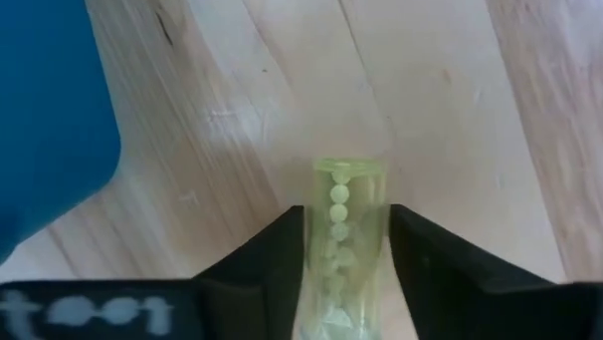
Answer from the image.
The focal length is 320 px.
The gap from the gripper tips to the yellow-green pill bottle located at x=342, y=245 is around 0.009 meters.
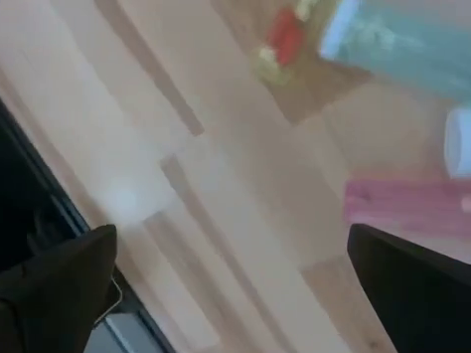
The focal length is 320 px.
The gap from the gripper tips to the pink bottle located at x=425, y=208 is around 0.104 meters.
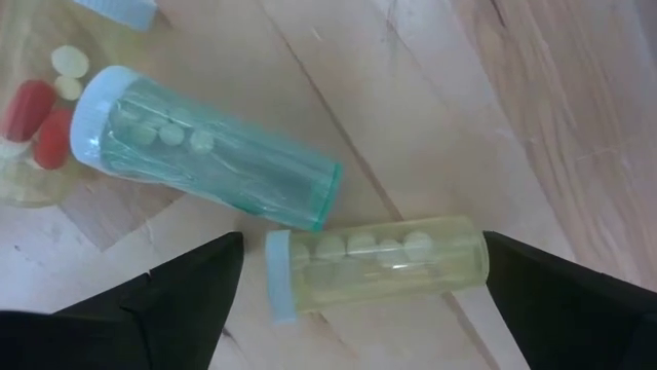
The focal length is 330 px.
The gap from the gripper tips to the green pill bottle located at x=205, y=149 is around 0.056 meters.
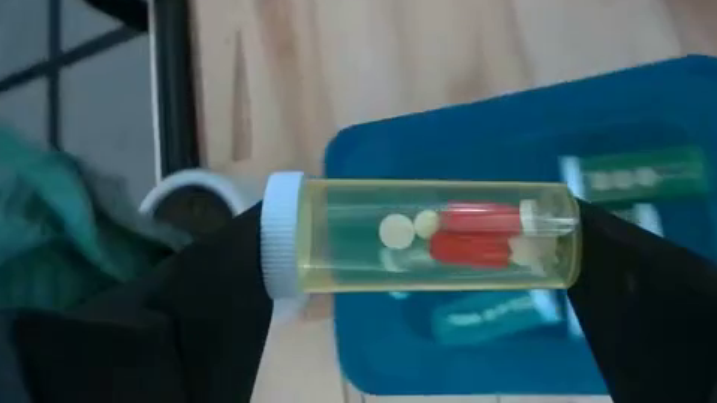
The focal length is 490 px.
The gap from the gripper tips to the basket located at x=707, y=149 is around 0.179 meters.
